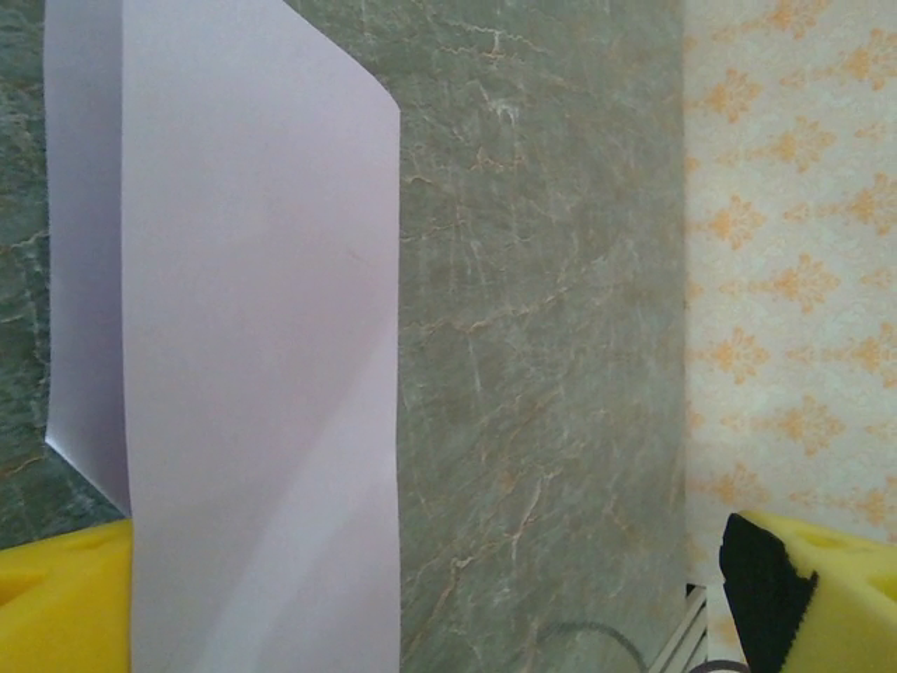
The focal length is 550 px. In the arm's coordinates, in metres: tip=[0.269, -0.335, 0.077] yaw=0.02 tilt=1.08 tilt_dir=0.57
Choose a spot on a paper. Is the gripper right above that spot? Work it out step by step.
Paper: at (259, 136)
Going straight down, the gripper lands at: (259, 501)
Gap right in the picture ≈ 0.002 m
Gap up in the picture ≈ 0.083 m
Picture right, in the arm's axes = (cos(yaw), sin(yaw)) = (cos(0.02), sin(0.02)) = (1.000, 0.020)
Picture up, in the arm's axes = (-sin(yaw), cos(yaw)) = (-0.020, 1.000)
Move = gap right × picture right + gap up × picture up = 0.002 × (1.000, 0.020) + 0.083 × (-0.020, 1.000) = (0.000, 0.083) m
Target = tip + move = (0.269, -0.335) + (0.000, 0.083) = (0.269, -0.252) m
Distance to move = √(0.000² + 0.083²) = 0.083 m
Lined up (within 0.02 m)? 0.083 ≥ 0.02, so no
